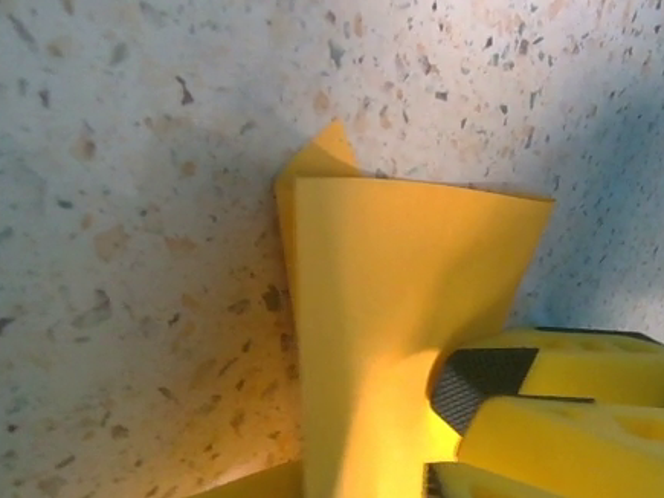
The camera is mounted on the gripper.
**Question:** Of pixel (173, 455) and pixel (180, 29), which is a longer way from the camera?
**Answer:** pixel (173, 455)

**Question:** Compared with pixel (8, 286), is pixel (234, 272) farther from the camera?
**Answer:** yes

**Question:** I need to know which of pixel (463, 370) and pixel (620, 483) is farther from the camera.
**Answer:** pixel (463, 370)

